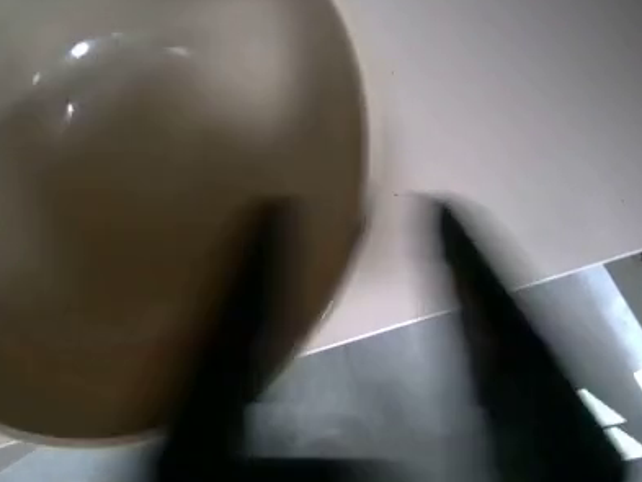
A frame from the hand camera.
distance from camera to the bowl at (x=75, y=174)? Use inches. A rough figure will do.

7 inches.

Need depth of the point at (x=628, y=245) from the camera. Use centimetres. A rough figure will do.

17 centimetres.

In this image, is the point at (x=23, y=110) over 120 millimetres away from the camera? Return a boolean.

True

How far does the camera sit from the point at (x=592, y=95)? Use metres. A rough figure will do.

0.17 metres.

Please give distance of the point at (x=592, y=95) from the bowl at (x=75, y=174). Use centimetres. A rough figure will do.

17 centimetres.

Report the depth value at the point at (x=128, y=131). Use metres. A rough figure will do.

0.16 metres.

